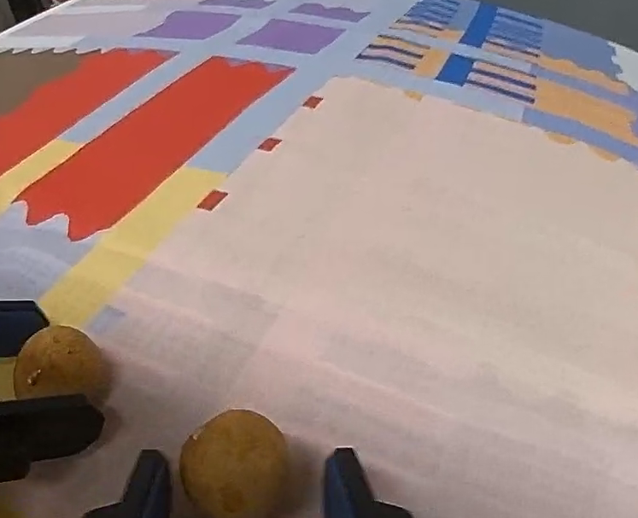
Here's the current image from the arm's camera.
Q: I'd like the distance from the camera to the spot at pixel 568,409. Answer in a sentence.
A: That's 144 mm.
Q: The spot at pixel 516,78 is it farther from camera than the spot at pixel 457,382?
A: Yes.
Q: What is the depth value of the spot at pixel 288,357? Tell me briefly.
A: Roughly 154 mm.
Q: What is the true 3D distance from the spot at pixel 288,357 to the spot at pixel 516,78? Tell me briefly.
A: Around 270 mm.
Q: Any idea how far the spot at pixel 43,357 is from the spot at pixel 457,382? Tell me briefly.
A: 117 mm or so.
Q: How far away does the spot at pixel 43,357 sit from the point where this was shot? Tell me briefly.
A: About 122 mm from the camera.
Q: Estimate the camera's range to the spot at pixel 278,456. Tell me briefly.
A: Estimated at 106 mm.
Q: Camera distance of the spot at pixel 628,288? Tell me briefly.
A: Close to 183 mm.
